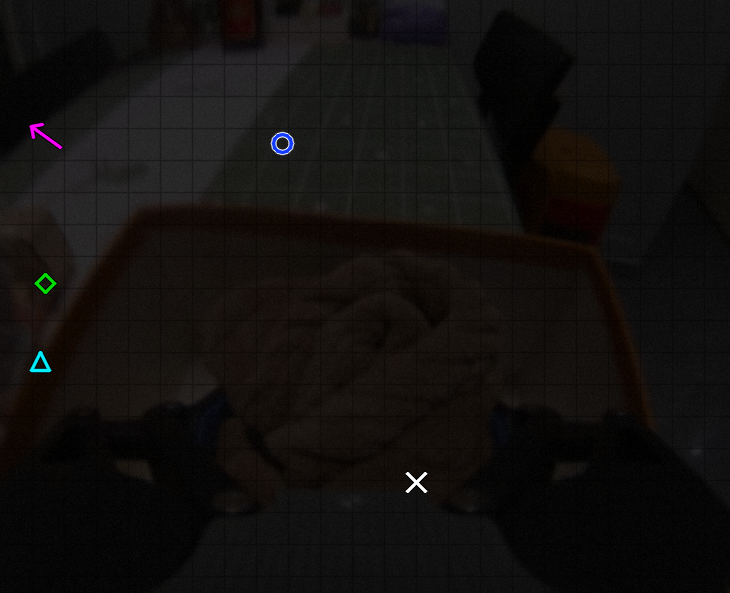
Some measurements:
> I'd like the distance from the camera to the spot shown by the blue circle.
approx. 42.6 cm
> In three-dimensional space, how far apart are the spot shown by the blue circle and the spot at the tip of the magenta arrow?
approx. 57.7 cm
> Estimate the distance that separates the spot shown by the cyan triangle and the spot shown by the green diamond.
approx. 20.3 cm
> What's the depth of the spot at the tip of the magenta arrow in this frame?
approx. 52.4 cm
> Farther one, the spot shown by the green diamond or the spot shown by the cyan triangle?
the spot shown by the green diamond
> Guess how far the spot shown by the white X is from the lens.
approx. 9.3 cm
